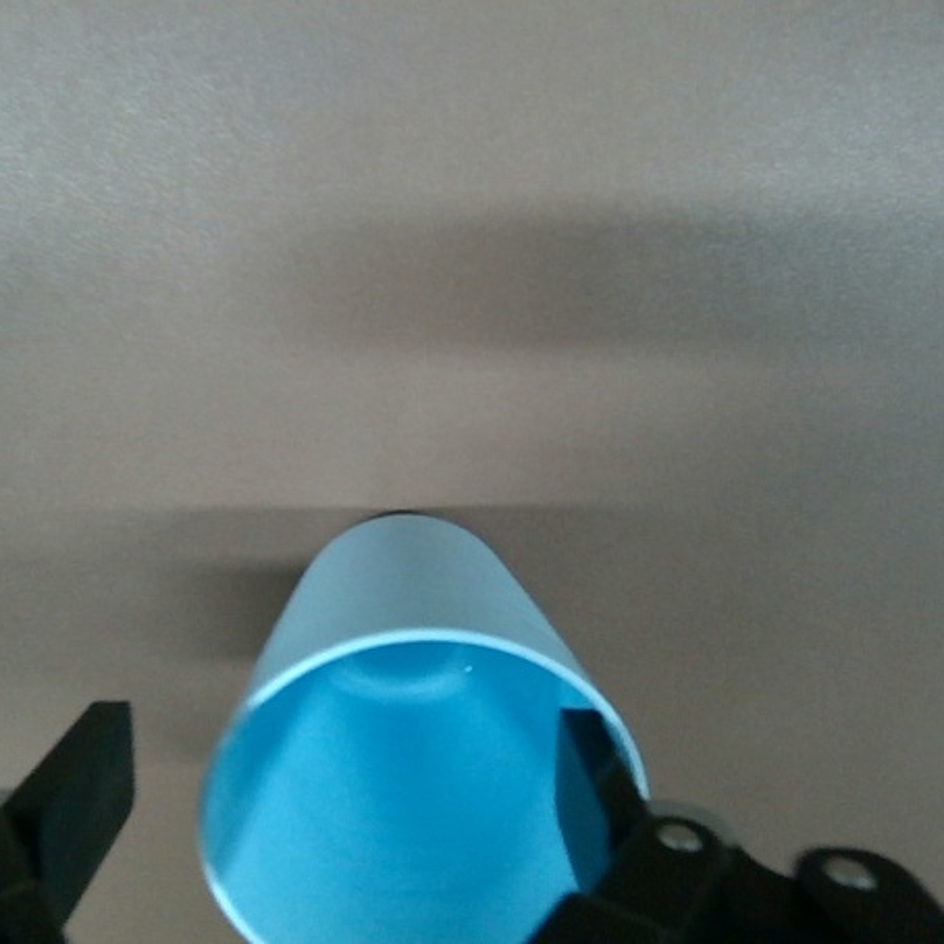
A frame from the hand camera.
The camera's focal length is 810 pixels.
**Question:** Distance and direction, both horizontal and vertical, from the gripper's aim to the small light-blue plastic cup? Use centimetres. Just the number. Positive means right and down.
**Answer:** [0.7, 2.2]

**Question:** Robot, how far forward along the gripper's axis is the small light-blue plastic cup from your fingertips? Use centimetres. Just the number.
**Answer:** 2.1

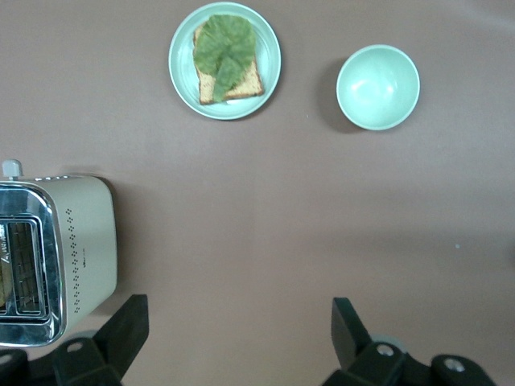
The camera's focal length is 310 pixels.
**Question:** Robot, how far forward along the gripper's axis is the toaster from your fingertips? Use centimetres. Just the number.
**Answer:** 28.3

